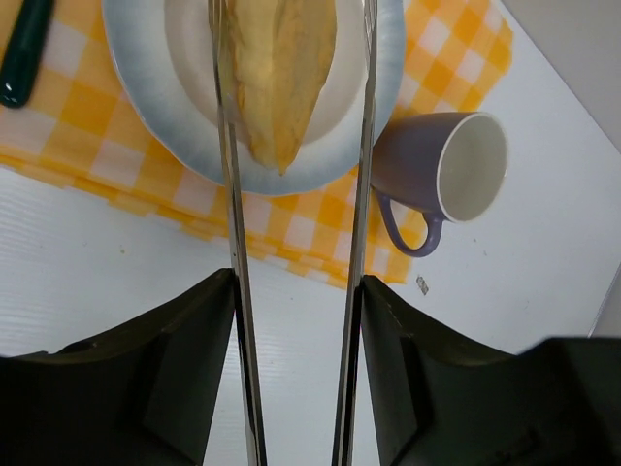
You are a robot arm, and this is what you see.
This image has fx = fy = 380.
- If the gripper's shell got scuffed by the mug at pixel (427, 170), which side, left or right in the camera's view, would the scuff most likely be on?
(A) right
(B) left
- A
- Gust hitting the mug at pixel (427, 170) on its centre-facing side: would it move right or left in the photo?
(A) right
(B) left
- A
